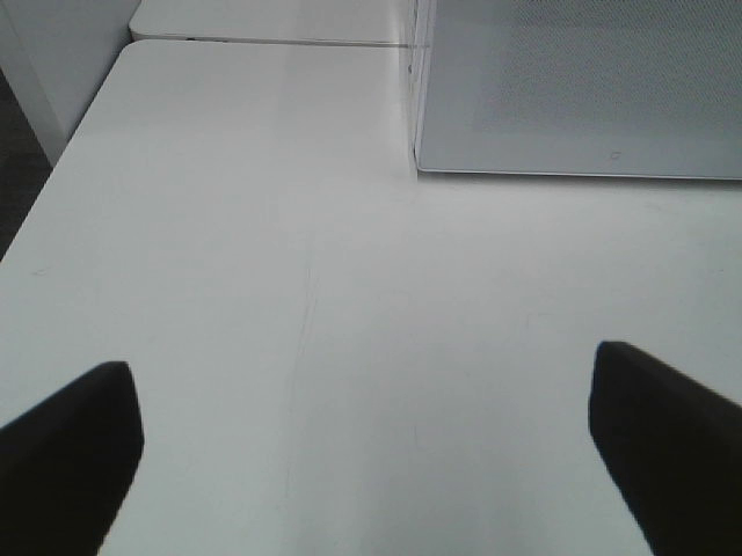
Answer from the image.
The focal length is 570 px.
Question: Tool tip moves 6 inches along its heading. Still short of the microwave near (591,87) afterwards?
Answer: Yep

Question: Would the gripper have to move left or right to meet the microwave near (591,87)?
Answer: right

